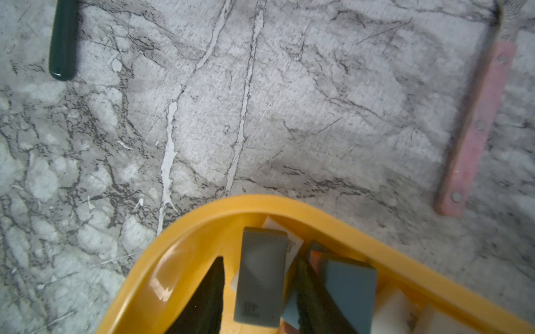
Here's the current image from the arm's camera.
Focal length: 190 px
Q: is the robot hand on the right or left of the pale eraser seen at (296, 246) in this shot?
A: left
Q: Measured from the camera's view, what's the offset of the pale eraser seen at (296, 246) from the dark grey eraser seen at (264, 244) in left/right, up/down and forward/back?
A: 0.7 inches right, 0.2 inches down, 0.4 inches forward
